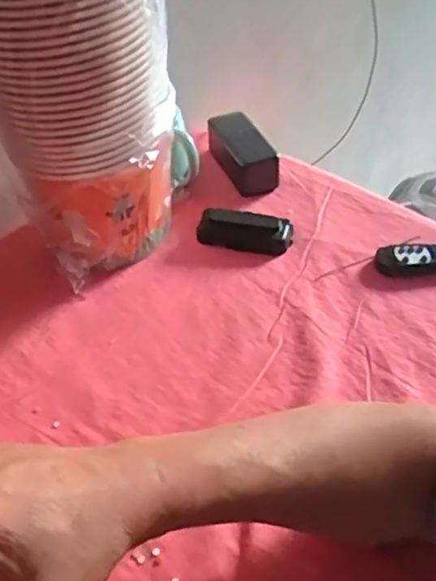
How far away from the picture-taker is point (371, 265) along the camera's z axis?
0.657m

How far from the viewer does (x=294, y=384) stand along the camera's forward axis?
1.836 ft

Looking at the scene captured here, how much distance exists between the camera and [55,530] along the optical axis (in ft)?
0.888

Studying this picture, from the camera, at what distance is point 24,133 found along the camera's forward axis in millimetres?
556

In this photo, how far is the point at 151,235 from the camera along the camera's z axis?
686mm

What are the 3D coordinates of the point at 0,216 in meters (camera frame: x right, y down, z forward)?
(-0.259, -0.088, 0.719)

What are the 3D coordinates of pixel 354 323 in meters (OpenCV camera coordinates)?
(0.138, 0.034, 0.617)

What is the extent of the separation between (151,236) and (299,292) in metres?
0.179

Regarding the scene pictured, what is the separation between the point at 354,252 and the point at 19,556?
0.523 meters

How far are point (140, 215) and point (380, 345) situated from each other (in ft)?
0.930

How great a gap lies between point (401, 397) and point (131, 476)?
31.8 centimetres

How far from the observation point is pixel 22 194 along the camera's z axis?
620 mm

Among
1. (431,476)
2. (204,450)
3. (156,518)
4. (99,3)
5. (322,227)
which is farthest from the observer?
(322,227)

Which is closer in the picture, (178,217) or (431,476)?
(431,476)

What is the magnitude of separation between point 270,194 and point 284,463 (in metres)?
0.476

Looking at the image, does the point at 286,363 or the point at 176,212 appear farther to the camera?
the point at 176,212

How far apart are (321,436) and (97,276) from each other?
1.201ft

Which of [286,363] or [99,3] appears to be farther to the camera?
[286,363]

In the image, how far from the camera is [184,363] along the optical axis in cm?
58.4

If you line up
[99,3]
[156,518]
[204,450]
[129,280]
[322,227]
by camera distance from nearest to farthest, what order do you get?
[156,518] < [204,450] < [99,3] < [129,280] < [322,227]

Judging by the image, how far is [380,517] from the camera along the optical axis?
0.395m

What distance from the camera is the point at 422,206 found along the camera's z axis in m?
1.530

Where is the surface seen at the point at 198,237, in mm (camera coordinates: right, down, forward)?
(-23, -62, 711)
